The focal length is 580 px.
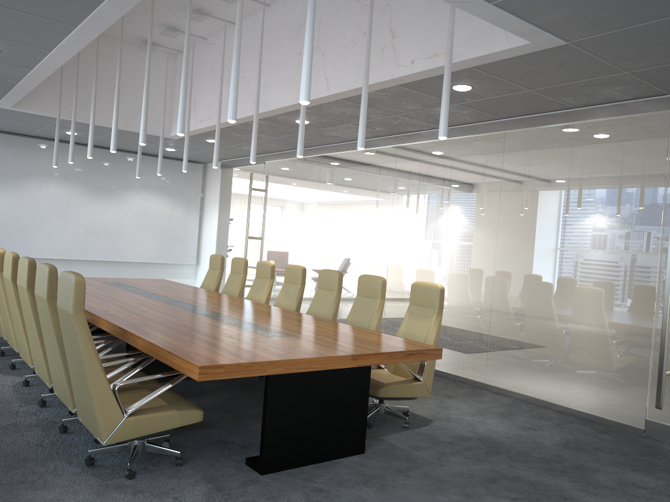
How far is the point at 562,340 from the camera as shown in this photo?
22.0 feet

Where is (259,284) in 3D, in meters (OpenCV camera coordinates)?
(-1.12, 0.50, 8.62)

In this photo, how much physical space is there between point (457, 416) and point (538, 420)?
900 mm

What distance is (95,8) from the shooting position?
472 cm

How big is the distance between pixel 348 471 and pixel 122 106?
8081mm

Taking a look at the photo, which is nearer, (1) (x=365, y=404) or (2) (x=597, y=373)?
(1) (x=365, y=404)

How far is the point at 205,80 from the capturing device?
31.5ft

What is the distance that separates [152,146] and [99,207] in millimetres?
2000

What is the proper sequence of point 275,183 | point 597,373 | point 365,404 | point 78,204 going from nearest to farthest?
point 365,404
point 597,373
point 275,183
point 78,204

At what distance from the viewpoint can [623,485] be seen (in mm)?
4578

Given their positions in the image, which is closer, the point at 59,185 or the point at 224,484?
the point at 224,484

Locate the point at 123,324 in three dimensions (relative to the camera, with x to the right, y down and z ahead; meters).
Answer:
(-1.84, 0.64, 5.06)

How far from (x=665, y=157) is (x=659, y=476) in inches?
122

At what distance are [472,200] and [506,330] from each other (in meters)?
1.79

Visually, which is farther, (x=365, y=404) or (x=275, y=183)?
(x=275, y=183)

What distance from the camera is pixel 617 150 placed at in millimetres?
6307

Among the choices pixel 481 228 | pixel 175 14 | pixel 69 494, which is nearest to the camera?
pixel 69 494

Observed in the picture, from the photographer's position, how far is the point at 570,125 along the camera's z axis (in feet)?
22.2

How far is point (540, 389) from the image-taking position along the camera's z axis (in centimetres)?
690

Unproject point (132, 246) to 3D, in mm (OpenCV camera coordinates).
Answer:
(-4675, -113, 13395)

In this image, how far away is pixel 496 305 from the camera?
7448 millimetres

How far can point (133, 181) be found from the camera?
13.3 metres

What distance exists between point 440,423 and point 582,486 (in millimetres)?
1626
